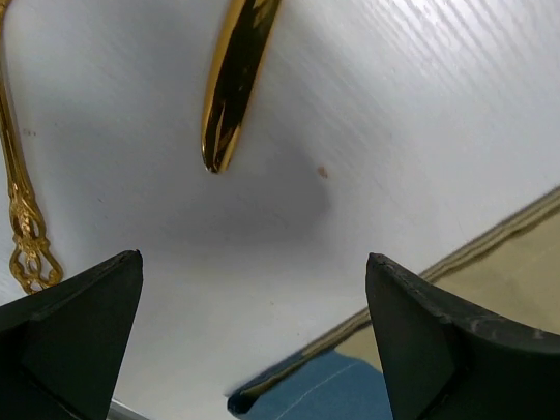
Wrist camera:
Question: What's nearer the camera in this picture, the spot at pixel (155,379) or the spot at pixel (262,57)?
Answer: the spot at pixel (262,57)

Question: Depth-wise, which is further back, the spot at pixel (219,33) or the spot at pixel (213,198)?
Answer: the spot at pixel (213,198)

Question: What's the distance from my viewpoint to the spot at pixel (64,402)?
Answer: about 3.6 in

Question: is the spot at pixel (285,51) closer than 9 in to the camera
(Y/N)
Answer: Y

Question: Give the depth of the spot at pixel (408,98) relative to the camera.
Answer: about 6.1 in

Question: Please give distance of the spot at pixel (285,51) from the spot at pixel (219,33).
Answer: about 0.9 in

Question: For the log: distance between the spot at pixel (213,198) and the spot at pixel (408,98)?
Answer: about 3.5 in

